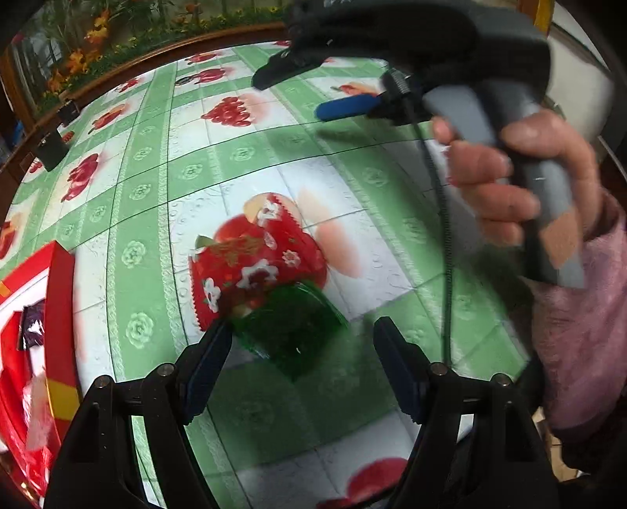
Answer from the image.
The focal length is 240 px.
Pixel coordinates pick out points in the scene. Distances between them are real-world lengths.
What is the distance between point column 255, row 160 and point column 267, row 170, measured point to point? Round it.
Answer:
2cm
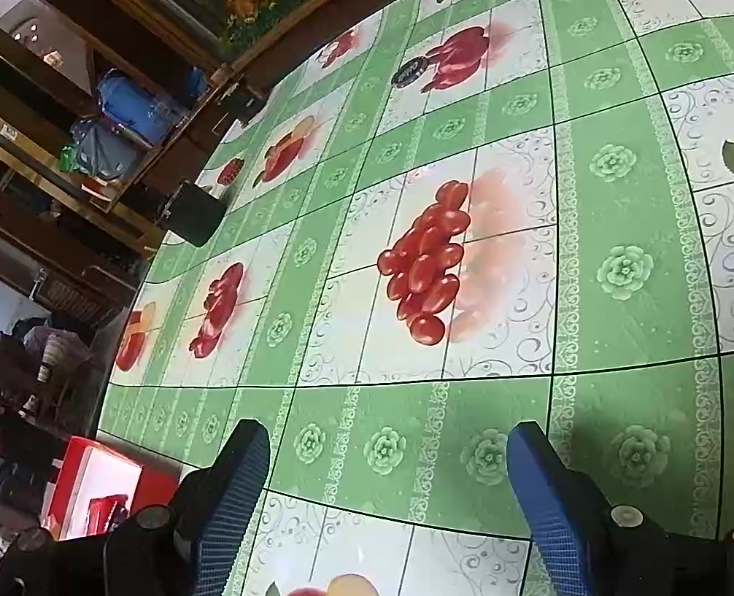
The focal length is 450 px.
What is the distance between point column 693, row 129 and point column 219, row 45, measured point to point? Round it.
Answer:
157cm
